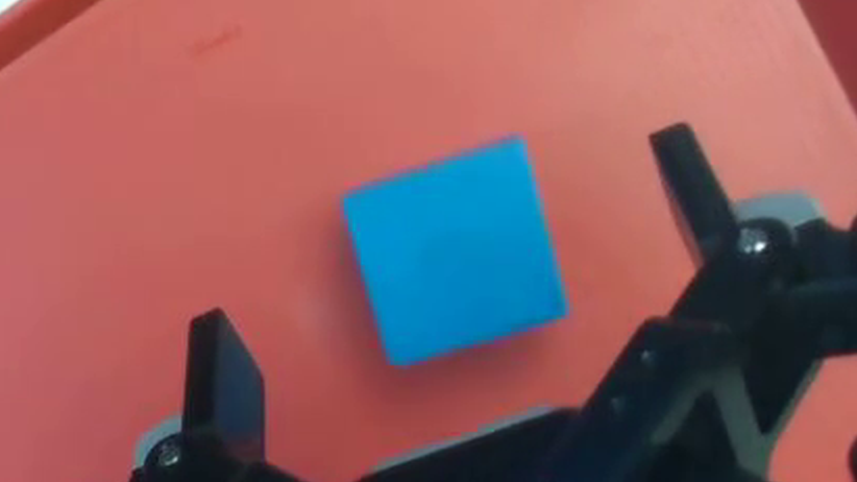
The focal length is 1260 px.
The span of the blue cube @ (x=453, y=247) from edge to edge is 0.051 m.
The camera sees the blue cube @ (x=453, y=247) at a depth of 0.347 m.
